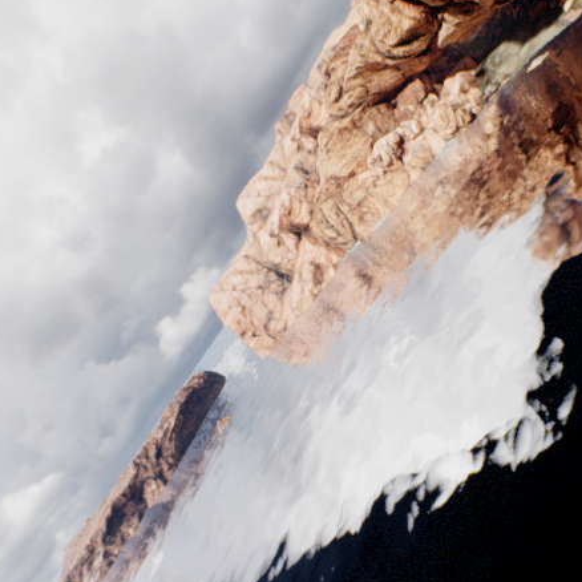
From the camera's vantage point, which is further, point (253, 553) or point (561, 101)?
point (561, 101)

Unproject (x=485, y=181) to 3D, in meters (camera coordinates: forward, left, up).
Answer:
(73.11, -34.18, 18.83)

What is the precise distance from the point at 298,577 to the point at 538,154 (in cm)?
6600

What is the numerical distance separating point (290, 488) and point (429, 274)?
134 ft

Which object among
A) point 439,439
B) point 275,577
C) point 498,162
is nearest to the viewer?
point 439,439

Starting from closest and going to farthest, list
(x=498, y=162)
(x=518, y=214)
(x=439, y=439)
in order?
1. (x=439, y=439)
2. (x=518, y=214)
3. (x=498, y=162)

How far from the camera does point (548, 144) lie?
201ft

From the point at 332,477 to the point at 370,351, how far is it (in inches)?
911

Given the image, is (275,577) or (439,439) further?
(275,577)

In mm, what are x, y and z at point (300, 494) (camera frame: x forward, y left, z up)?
(59120, -1643, -29682)

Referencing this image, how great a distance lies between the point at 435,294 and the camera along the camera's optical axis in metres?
62.4

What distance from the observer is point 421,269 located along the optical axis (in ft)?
241

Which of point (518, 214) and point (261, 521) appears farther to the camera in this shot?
point (261, 521)

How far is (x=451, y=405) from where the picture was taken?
139 feet

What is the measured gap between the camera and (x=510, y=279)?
4739 centimetres

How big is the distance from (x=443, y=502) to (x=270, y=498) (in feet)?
133

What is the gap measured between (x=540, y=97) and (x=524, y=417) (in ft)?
219

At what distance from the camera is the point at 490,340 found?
43.3 metres

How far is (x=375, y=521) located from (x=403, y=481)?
5015 mm

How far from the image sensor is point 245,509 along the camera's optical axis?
74.6 m

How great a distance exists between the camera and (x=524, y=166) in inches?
2491

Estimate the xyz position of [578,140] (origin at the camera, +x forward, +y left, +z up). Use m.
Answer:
(54.12, -37.70, 19.52)

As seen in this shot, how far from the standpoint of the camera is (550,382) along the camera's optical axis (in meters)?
32.8
